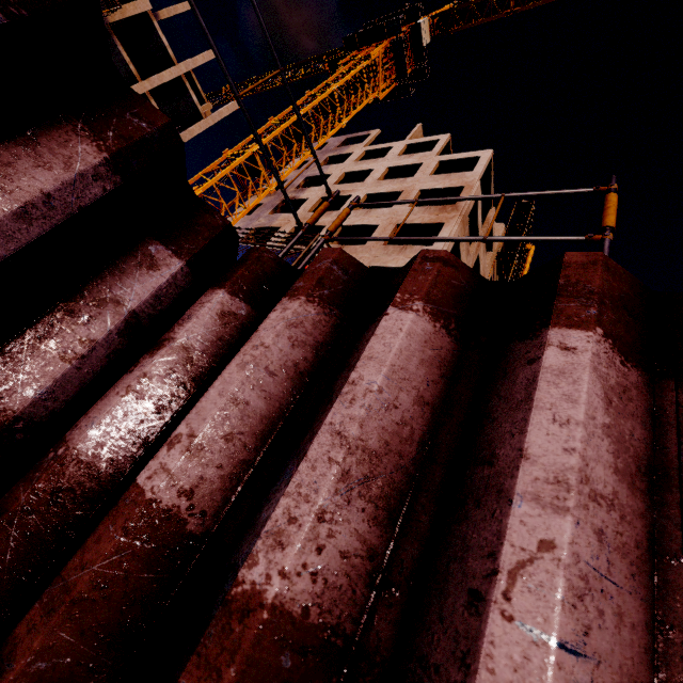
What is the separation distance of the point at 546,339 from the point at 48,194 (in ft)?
5.58

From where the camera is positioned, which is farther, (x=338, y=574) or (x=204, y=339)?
(x=204, y=339)

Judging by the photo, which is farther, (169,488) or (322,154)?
(322,154)

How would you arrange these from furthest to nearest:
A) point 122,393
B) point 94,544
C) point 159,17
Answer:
1. point 159,17
2. point 122,393
3. point 94,544

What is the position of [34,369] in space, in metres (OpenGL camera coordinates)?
(-1.16, -0.11, -1.29)

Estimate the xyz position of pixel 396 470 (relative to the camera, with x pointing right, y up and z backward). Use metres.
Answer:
(0.15, -0.35, -0.93)

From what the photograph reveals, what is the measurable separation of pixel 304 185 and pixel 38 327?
3312 cm

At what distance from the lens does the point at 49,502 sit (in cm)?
117

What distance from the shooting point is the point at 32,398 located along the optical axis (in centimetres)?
126

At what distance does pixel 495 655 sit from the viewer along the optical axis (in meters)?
0.57

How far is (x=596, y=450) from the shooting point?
2.46 feet

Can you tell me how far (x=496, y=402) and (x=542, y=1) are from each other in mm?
48185

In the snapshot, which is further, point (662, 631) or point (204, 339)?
point (204, 339)

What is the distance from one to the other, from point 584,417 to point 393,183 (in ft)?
85.9

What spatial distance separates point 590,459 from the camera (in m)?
0.74

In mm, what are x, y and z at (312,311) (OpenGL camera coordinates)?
(-123, 127, -1428)

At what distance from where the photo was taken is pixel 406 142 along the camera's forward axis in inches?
1128

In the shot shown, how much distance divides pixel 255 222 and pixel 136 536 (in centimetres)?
2870

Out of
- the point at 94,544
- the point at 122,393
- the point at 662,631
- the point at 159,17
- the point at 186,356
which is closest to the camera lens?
the point at 662,631

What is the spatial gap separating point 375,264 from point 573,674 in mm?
18284

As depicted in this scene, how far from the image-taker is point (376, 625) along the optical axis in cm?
76

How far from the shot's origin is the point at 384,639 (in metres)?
0.74

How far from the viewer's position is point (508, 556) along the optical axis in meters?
0.65
